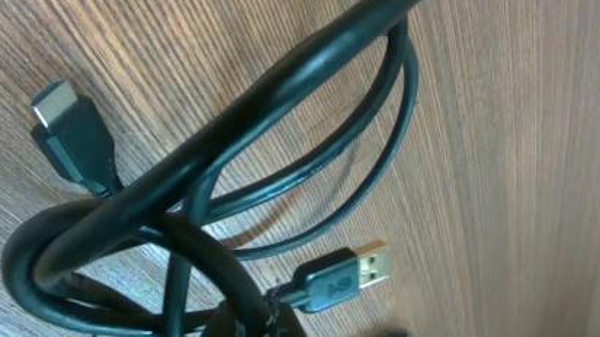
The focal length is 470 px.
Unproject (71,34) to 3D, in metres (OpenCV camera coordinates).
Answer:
(-0.072, -0.043, 0.142)

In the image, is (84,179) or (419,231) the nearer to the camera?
(84,179)

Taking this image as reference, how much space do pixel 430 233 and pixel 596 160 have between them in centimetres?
25.0

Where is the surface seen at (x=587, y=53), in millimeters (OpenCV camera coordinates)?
(217, -88, 373)

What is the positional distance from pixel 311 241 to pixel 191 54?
13.0 cm

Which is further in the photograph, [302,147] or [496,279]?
[496,279]

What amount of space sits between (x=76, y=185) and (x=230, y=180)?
66mm

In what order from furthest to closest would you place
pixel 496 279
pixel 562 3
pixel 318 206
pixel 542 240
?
pixel 542 240 > pixel 496 279 > pixel 562 3 > pixel 318 206

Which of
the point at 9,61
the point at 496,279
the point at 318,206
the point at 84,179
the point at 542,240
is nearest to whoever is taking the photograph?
the point at 9,61

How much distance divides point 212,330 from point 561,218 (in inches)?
19.79

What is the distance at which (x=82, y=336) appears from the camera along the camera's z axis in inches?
7.56

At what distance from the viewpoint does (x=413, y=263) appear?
345mm

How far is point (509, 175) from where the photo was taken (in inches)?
14.98

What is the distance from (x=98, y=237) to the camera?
7.6 centimetres

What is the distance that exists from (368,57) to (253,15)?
0.232 feet

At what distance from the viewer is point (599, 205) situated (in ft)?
1.82

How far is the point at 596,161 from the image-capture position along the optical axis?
1.598 feet

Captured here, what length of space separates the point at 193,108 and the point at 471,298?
353 millimetres

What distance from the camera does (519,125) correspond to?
0.35 m

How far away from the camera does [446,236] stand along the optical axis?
0.36 m

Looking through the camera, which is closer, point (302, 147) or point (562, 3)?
point (302, 147)

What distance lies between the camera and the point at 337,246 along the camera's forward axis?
0.28 metres

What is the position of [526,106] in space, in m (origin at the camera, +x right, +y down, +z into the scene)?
(0.161, -0.044, 0.350)
